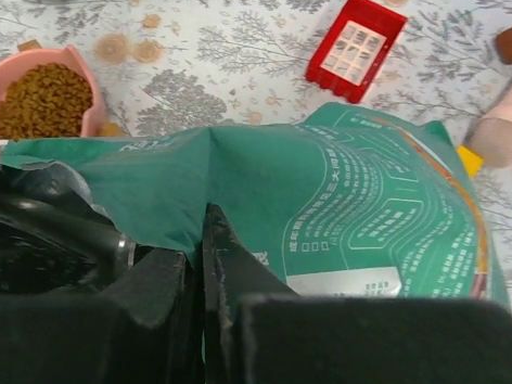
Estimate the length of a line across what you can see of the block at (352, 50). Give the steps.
Physical size: about 10.5 cm
Endpoints: (329, 91), (379, 4)
Apparent size = sqrt((379 - 329)^2 + (91 - 4)^2) = 100 px
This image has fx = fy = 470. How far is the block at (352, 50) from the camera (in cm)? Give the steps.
Distance = focal length * physical size / apparent size = 470 * 10.5 / 100 = 49.4 cm
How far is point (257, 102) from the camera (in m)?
0.493
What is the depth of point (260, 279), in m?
0.087
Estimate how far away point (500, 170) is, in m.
0.456
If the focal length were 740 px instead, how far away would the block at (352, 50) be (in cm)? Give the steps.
Distance = focal length * physical size / apparent size = 740 * 10.5 / 100 = 77.7 cm
